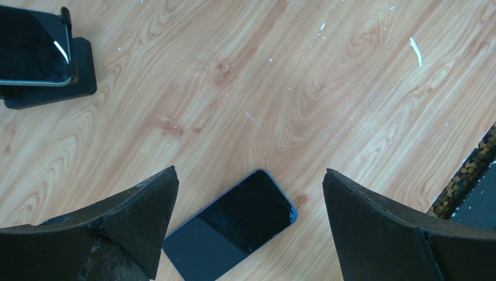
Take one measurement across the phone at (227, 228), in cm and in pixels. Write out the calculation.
Real span: about 7.0 cm
Edge pixels: (210, 204), (248, 255)
Span in the image = sqrt((248 - 210)^2 + (255 - 204)^2) = 64 px
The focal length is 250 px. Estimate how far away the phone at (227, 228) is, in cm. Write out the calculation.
Distance = focal length * real span / span in the image = 250 * 7.0 / 64 = 27.3 cm
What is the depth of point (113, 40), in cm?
30.6
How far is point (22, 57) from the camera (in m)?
0.225
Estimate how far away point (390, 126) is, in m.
0.278
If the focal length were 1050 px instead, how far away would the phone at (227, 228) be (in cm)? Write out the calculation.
Distance = focal length * real span / span in the image = 1050 * 7.0 / 64 = 114.8 cm
